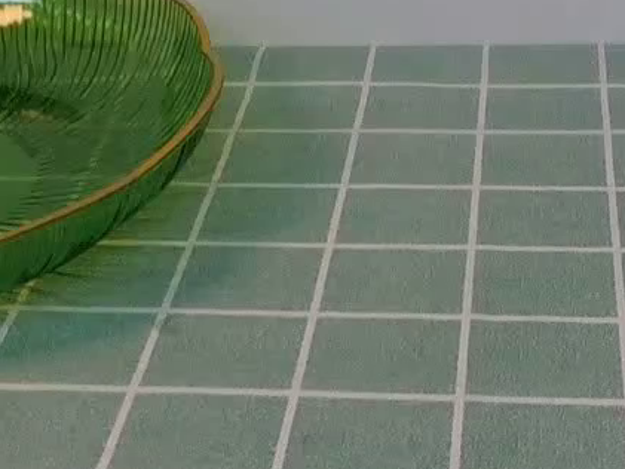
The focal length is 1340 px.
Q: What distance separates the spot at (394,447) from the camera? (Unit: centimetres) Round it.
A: ~37 cm
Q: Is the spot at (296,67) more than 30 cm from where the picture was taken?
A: yes
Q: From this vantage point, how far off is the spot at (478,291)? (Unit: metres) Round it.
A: ~0.43 m
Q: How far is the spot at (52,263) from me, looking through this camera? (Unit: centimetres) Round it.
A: ~44 cm
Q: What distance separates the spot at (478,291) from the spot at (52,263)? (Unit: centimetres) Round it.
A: ~14 cm
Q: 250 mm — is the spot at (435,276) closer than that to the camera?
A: no
